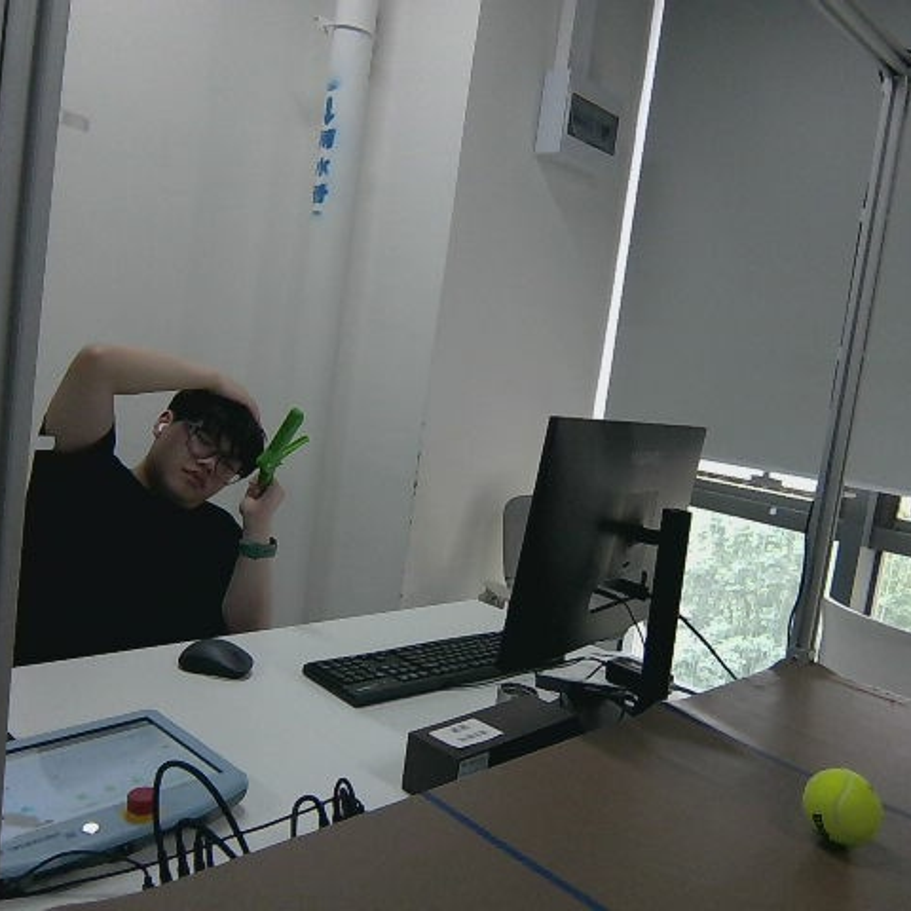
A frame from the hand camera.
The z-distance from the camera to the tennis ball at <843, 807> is 0.795 m.
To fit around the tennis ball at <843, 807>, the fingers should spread 0.062 m.
